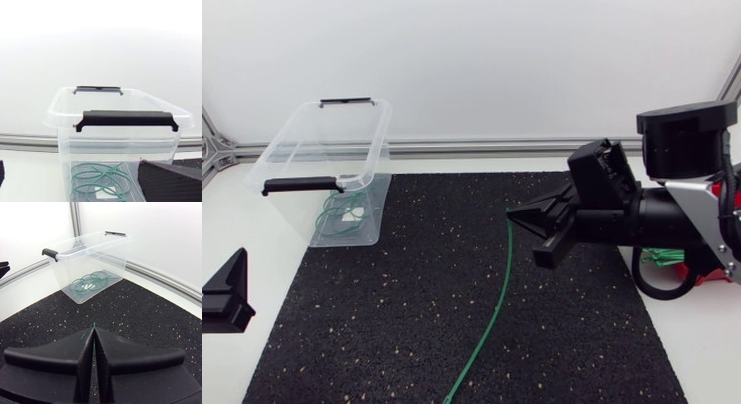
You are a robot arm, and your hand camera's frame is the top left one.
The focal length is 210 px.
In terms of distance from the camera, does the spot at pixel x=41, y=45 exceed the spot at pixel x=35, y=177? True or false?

true

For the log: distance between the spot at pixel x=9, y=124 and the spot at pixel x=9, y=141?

0.062 m

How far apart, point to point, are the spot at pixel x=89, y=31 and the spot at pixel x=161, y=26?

0.220 m

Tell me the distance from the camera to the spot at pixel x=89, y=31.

0.589 m

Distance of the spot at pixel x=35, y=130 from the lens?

0.616 m

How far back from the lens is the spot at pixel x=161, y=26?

0.610 m

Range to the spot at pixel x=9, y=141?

0.569 m

